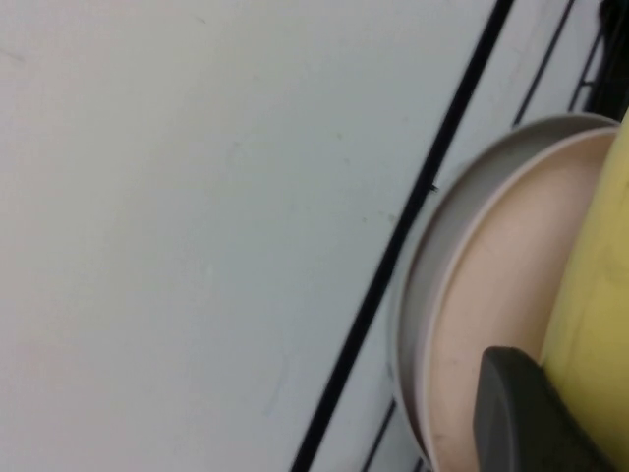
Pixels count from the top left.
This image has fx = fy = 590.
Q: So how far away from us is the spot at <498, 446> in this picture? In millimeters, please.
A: Depth: 96 mm.
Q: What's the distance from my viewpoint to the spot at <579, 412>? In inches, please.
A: Estimated at 4.0 in.
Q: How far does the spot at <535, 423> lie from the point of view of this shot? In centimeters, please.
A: Depth: 8.4 cm.
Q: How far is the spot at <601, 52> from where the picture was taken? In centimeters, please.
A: It's 44.4 cm away.
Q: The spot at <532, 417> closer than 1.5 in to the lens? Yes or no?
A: No
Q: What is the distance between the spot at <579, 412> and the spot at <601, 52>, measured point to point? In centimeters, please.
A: Roughly 41.9 cm in a straight line.
